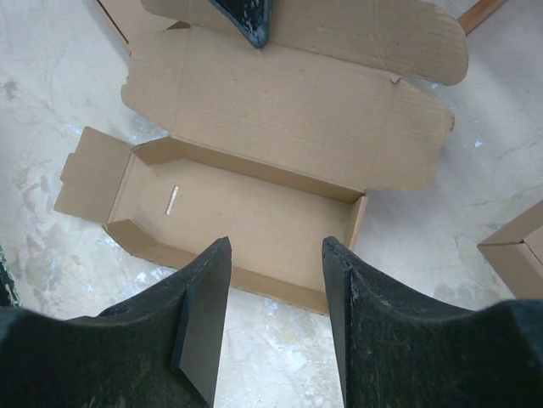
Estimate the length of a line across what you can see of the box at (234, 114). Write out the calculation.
Physical size ≈ 25.7 cm
Edge pixels: (126, 82), (434, 176)
Size in the image = √((434 - 126)² + (176 - 82)²) = 322 px
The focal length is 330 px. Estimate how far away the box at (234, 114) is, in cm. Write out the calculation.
Depth = focal length · physical size / size in the image = 330 · 25.7 / 322 = 26.3 cm
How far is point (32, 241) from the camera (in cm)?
34.0
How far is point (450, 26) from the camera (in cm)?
21.2
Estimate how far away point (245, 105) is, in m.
0.269
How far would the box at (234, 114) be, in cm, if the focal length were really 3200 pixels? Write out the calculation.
Depth = focal length · physical size / size in the image = 3200 · 25.7 / 322 = 255.4 cm
